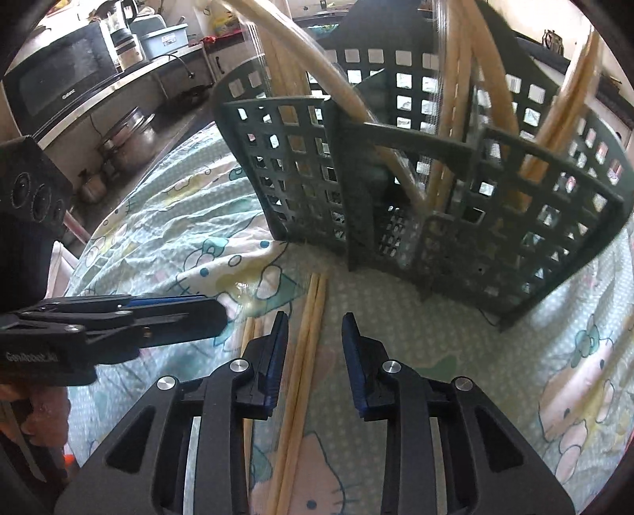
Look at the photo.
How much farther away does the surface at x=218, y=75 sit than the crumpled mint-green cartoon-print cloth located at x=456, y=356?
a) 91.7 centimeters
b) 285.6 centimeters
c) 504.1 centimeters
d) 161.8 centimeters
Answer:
a)
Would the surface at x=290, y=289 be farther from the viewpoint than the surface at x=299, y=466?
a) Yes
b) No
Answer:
a)
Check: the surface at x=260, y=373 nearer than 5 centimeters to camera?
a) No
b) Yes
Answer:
a)
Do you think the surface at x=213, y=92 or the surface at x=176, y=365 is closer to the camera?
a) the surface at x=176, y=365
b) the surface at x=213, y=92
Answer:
b)
